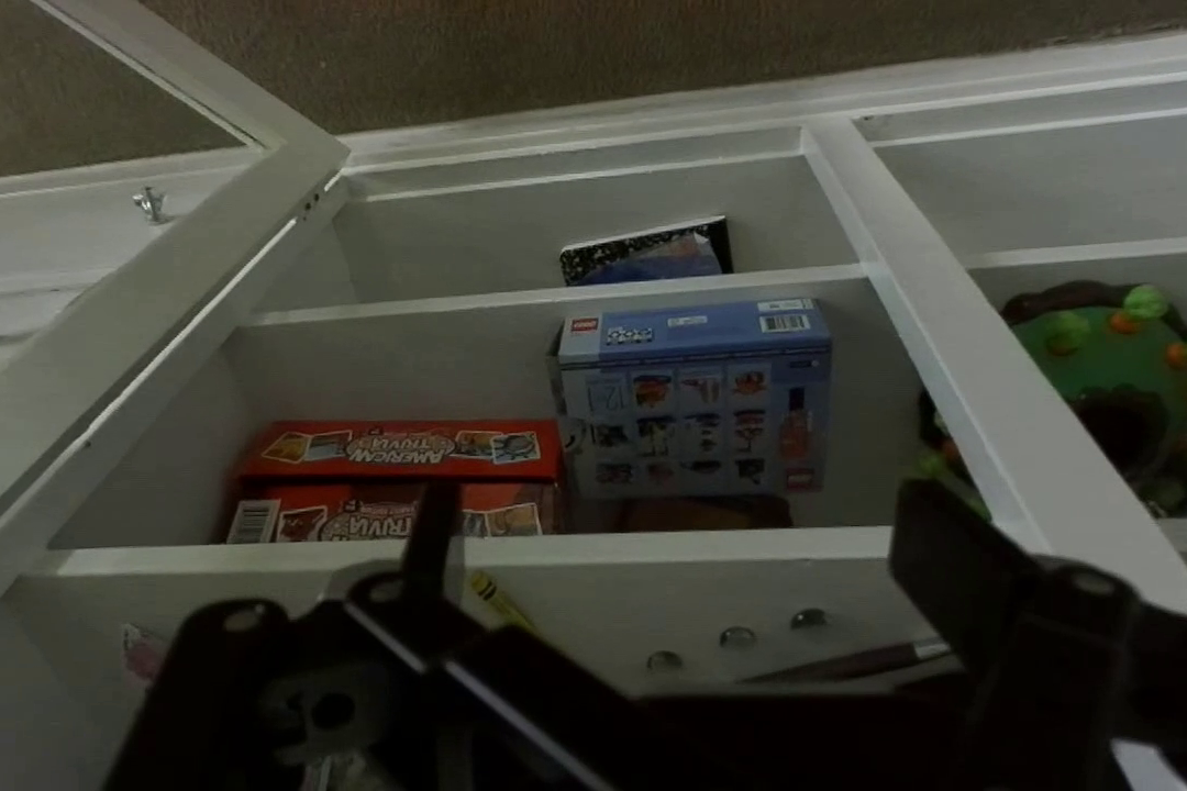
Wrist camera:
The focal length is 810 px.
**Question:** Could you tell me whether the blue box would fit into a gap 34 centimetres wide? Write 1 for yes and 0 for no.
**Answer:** 1

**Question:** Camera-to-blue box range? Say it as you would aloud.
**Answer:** Fifty-eight centimetres

